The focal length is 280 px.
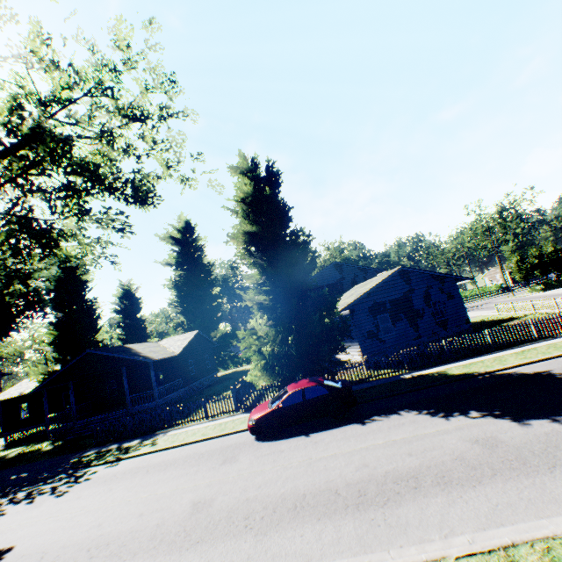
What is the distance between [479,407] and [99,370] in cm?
2714

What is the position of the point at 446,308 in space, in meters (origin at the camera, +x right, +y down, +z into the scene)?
(13.24, 2.21, 22.47)

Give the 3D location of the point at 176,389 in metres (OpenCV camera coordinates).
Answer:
(-10.02, 10.44, 27.05)

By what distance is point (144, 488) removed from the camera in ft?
32.8

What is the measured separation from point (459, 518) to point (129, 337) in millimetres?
43959

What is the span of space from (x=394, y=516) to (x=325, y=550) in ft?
5.10

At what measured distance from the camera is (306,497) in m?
7.10

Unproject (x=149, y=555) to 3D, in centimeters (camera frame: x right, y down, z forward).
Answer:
(-301, 629, 645)

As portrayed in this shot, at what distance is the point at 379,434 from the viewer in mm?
9539

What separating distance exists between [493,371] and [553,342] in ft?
16.3

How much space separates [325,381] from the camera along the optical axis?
41.3 ft

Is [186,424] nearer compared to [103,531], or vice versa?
[103,531]

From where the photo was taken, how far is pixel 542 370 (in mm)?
11594

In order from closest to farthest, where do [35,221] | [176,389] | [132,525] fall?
[35,221]
[132,525]
[176,389]

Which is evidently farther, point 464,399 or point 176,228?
point 176,228

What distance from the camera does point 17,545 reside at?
8344 mm

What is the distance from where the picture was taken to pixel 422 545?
16.1ft

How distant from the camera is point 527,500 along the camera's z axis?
5.28m

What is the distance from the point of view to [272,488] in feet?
25.9

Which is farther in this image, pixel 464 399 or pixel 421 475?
pixel 464 399

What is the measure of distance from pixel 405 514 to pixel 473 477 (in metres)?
1.90

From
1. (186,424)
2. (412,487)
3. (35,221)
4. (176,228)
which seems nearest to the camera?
(35,221)

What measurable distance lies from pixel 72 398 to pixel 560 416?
102ft
